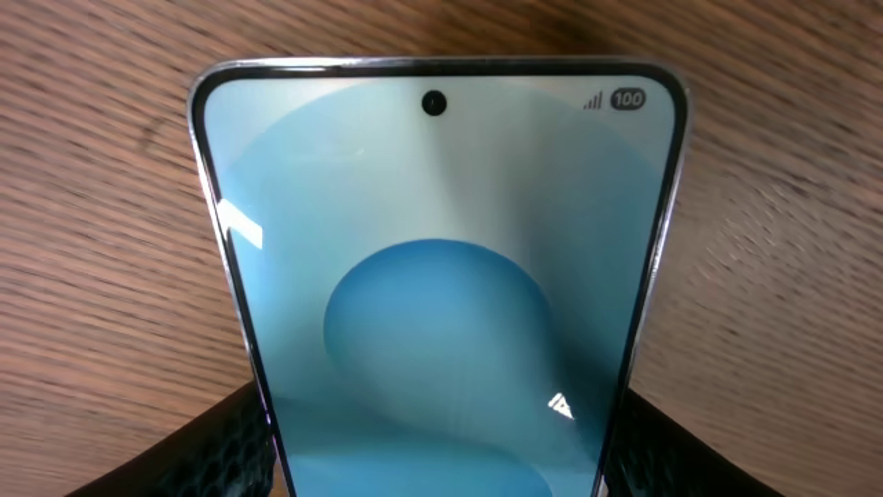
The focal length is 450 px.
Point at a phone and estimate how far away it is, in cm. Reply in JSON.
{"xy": [439, 191], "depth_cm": 6.9}
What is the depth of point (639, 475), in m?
0.08
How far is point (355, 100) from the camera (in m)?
0.06
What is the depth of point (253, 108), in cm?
6.3
